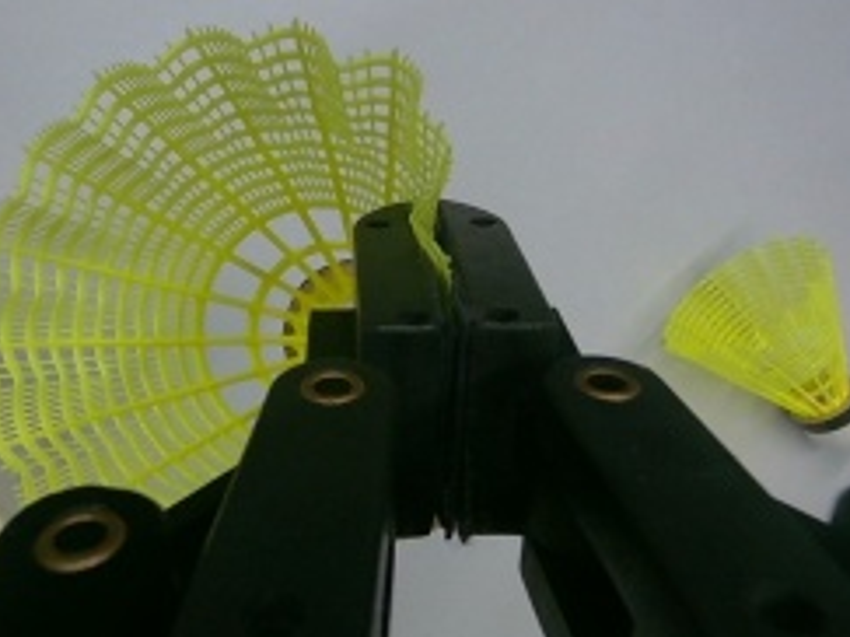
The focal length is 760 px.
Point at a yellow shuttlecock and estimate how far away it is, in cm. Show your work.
Location: (785, 327)
Opposite edges: (757, 393), (830, 269)
Size in the image = sqrt((830 - 757)^2 + (393 - 269)^2) = 144 px
Physical size: about 5.2 cm
Depth = focal length * physical size / size in the image = 760 * 5.2 / 144 = 27.4 cm
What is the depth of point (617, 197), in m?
0.326
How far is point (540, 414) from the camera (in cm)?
7.9
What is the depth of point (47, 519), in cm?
6.4
